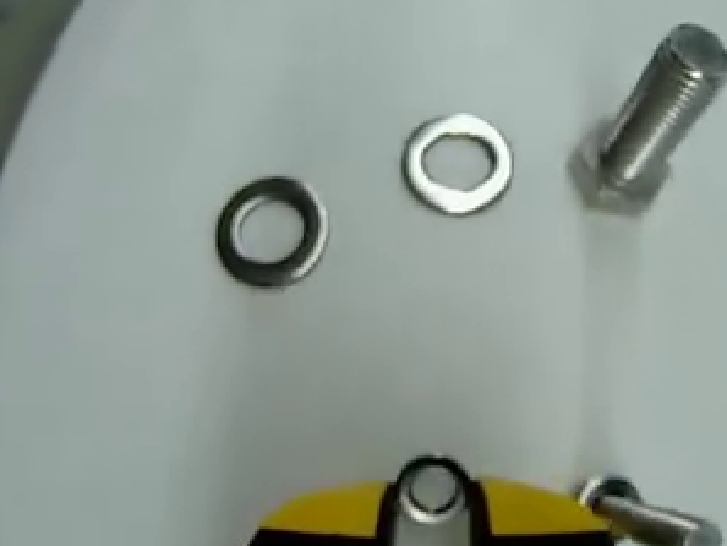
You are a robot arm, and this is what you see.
Input: Turn the picture a full 360 degrees. Is the outer steel washer at x=458, y=201 now to the right or left of the large bolt at x=622, y=160?
Output: left
Input: If the camera were pointing due north, would the outer steel washer at x=458, y=201 be west or east of the large bolt at x=622, y=160?
Output: west
